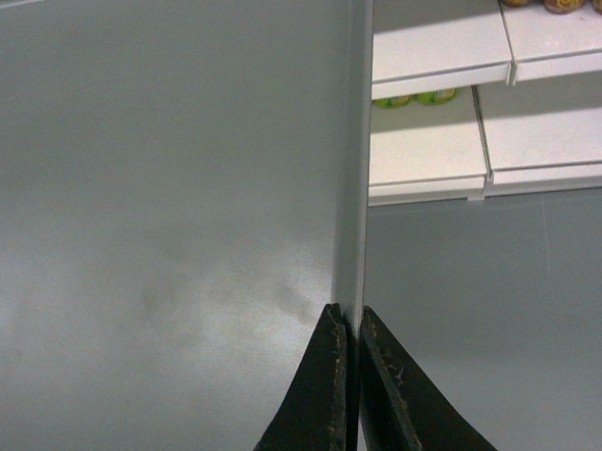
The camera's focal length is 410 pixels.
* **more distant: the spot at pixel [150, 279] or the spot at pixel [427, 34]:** The spot at pixel [427, 34]
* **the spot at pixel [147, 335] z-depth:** 12 cm
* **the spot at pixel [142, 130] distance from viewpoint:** 14 cm
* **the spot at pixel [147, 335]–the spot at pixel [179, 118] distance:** 7 cm
